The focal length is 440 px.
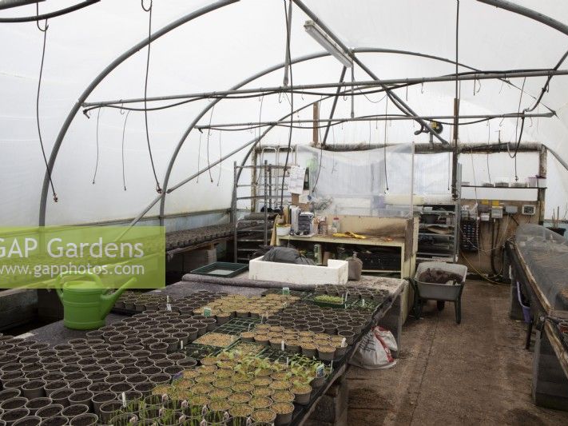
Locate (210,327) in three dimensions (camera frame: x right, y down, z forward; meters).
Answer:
(-0.43, 0.68, 2.62)

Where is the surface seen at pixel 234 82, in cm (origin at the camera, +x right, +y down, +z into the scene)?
(-81, -212, 720)

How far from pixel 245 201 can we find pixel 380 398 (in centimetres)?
761

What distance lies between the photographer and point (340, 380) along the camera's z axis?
2437 millimetres

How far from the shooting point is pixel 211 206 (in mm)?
9585

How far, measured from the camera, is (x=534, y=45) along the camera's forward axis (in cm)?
471

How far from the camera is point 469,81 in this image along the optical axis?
23.6ft

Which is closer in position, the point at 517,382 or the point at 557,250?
the point at 517,382

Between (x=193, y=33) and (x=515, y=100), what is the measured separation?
495 cm

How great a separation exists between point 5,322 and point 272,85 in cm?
553

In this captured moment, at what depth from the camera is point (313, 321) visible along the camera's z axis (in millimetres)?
2704

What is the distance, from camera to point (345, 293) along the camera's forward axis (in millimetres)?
3289

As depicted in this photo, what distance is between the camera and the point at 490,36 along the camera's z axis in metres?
4.87

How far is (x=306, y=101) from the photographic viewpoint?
908cm

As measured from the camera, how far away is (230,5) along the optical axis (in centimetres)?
510

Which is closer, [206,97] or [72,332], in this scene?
[72,332]

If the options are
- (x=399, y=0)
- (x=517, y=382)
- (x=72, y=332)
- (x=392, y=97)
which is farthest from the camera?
(x=392, y=97)

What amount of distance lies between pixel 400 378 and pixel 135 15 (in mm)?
4572

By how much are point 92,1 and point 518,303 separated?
5.82 m

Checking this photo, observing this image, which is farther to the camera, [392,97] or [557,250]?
[392,97]

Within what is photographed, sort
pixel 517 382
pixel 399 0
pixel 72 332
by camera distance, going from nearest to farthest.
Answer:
pixel 72 332
pixel 517 382
pixel 399 0

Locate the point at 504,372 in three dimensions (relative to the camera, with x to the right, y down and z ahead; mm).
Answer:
(2085, 1503, 4117)

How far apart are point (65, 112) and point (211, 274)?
3.01m
